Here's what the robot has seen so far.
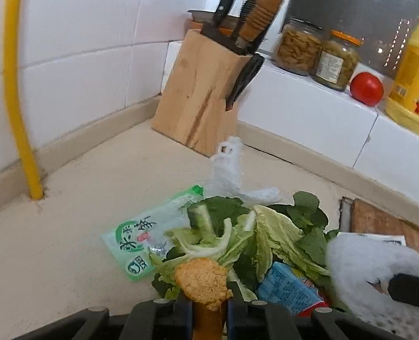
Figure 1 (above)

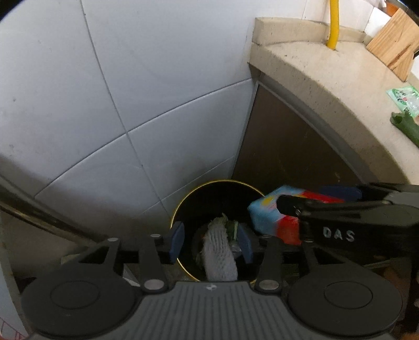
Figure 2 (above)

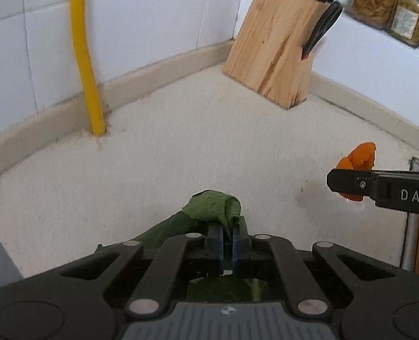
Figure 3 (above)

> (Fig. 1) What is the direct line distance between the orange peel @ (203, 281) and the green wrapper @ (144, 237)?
about 0.225 meters
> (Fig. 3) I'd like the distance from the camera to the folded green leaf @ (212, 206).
about 0.144 meters
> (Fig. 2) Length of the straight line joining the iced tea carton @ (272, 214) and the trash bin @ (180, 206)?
about 0.242 meters
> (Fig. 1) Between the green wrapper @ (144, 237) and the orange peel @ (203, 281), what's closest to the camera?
the orange peel
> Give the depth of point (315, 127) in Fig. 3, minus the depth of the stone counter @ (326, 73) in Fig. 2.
0.247 meters
